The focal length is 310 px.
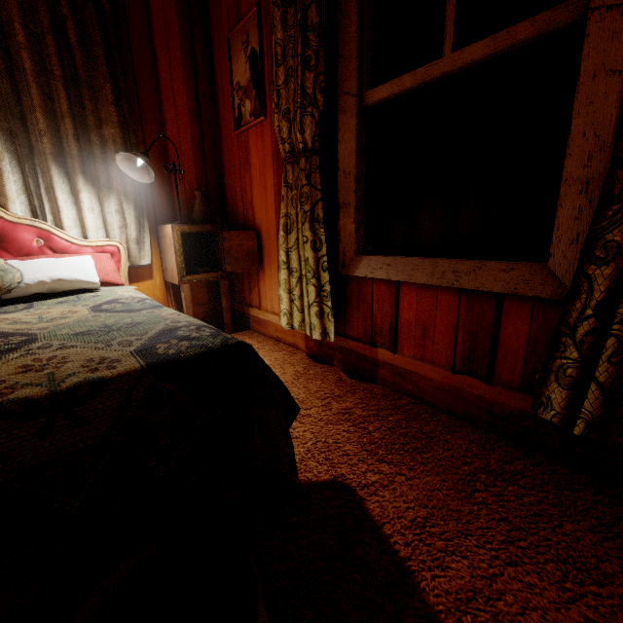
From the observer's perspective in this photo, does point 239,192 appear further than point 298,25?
Yes

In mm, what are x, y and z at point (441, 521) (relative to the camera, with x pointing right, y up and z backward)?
(383, -618, -917)

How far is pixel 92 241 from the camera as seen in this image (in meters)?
2.10

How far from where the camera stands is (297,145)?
5.57 ft

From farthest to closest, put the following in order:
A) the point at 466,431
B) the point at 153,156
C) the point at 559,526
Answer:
1. the point at 153,156
2. the point at 466,431
3. the point at 559,526

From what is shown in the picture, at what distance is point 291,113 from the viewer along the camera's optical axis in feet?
5.50

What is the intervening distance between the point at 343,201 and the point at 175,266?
135cm

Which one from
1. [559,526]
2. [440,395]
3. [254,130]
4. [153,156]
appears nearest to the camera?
[559,526]

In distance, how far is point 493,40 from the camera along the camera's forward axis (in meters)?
1.07

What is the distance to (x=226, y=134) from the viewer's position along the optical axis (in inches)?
98.7

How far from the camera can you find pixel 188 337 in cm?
97

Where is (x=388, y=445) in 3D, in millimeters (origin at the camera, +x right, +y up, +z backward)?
(310, -535, -1246)

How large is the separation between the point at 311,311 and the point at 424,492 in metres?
1.05

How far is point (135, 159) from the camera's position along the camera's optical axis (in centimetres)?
201

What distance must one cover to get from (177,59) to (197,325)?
8.01 ft

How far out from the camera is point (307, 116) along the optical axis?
1.57 metres

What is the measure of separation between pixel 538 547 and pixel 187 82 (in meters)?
3.34

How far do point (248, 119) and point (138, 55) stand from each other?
36.0 inches

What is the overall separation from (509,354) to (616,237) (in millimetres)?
532

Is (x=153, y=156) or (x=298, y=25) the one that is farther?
(x=153, y=156)

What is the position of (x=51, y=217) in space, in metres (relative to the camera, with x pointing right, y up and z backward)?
(-1.67, 0.60, -2.00)

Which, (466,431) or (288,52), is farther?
(288,52)

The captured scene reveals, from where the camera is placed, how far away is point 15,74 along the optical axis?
1811mm
